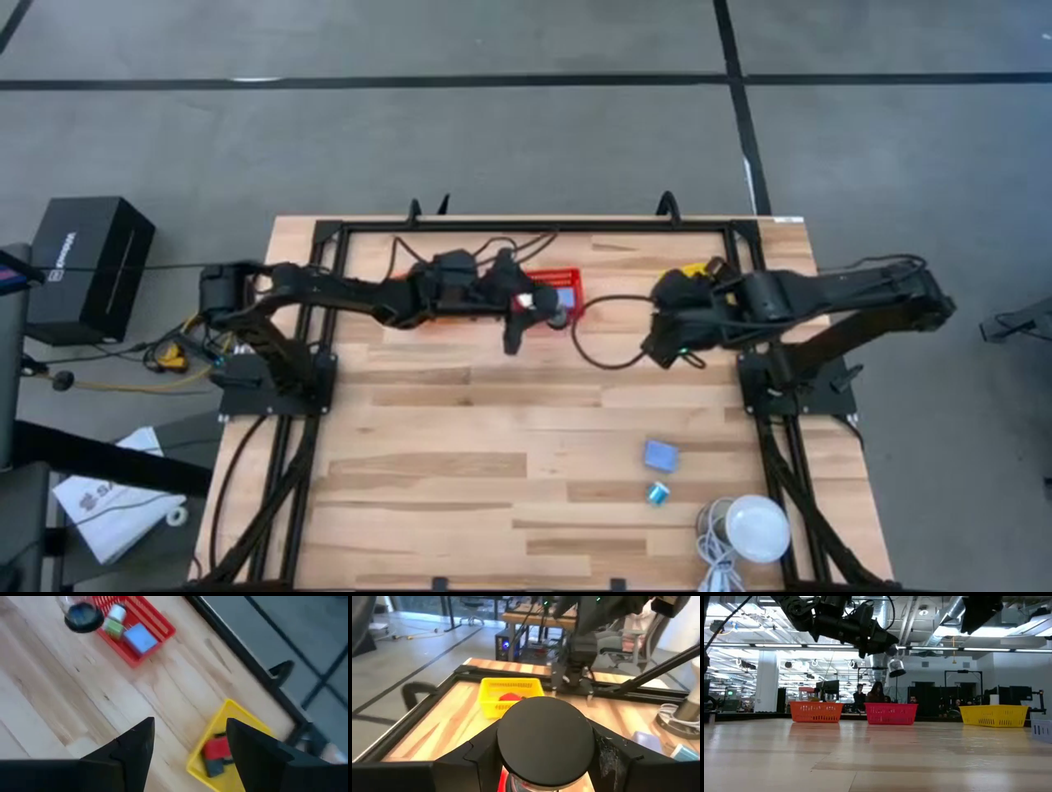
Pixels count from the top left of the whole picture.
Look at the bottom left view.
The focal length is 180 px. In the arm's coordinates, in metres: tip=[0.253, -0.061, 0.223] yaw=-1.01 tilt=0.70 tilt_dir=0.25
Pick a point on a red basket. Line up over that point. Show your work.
Red basket: at (163, 622)
Going straight down, the gripper lands at: (147, 741)
Gap right in the image: about 0.014 m
Gap up in the image: about 0.224 m
Image right, in the arm's axes = (cos(yaw), sin(yaw)) = (cos(-1.01), sin(-1.01)) = (0.532, -0.847)
Image up, in the arm's axes = (-sin(yaw), cos(yaw)) = (0.847, 0.532)
Move = gap right * image right + gap up * image up = 0.014 * (0.532, -0.847) + 0.224 * (0.847, 0.532) = (0.197, 0.107) m
Goal = tip + move = (0.253, -0.061) + (0.197, 0.107) = (0.450, 0.046) m
Length of the move = sqrt(0.197^2 + 0.107^2) = 0.224 m
Lined up to begin with (within 0.02 m)? 0.224 >= 0.02, so no
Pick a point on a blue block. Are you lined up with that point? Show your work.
Blue block: at (140, 637)
Going straight down, the gripper lands at: (147, 741)
Gap right in the image: about -0.028 m
Gap up in the image: about 0.196 m
Image right, in the arm's axes = (cos(yaw), sin(yaw)) = (cos(-1.01), sin(-1.01)) = (0.532, -0.847)
Image up, in the arm's axes = (-sin(yaw), cos(yaw)) = (0.847, 0.532)
Move = gap right * image right + gap up * image up = -0.028 * (0.532, -0.847) + 0.196 * (0.847, 0.532) = (0.151, 0.128) m
Goal = tip + move = (0.253, -0.061) + (0.151, 0.128) = (0.404, 0.067) m
Length of the move = sqrt(0.151^2 + 0.128^2) = 0.198 m
Lined up (within 0.02 m)? 0.198 >= 0.02, so no
